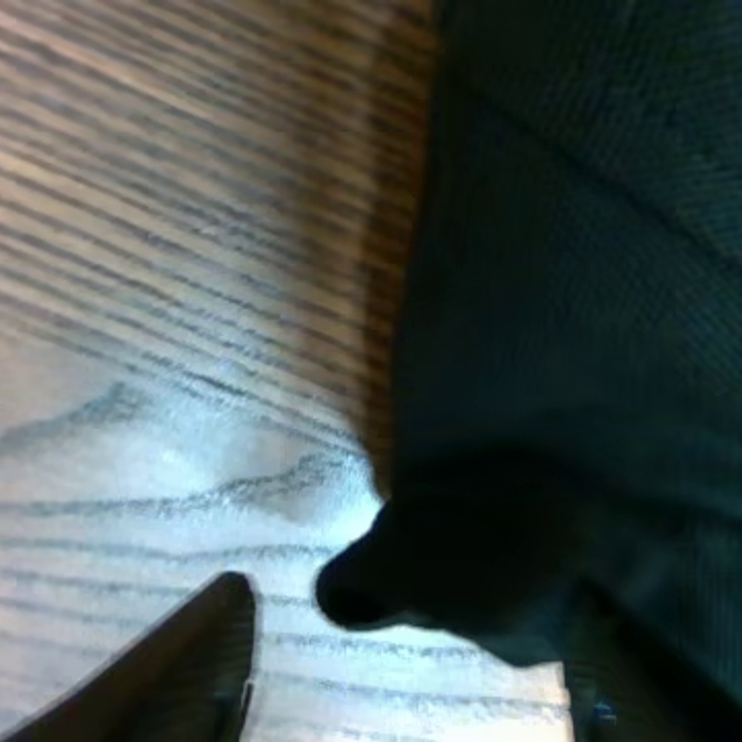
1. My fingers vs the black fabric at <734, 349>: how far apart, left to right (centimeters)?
4.5 right
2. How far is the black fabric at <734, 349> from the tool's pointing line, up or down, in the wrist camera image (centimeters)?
3.5 up
